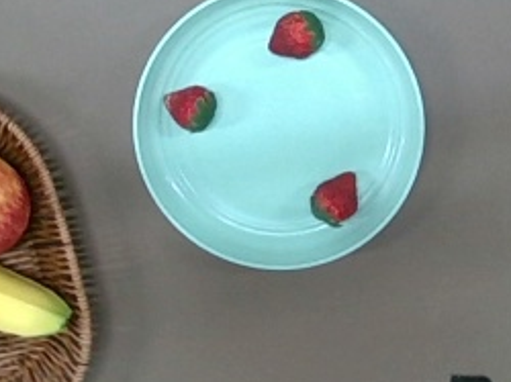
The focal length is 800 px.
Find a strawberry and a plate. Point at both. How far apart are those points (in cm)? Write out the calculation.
Strawberry: pixel (299, 33), depth ≈ 52.8 cm
Plate: pixel (299, 123), depth ≈ 55.4 cm
Offset in the image plane ≈ 6.1 cm
Depth offset = 55.4 - 52.8 = 2.6 cm
Straight-line distance = sqrt(offset in the image plane^2 + depth offset^2) = sqrt(6.1^2 + 2.6^2) = 6.6 cm
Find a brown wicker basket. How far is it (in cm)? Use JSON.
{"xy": [31, 378], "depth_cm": 57.8}
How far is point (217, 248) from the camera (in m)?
0.56
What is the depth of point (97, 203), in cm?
57.8
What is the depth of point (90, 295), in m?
0.59
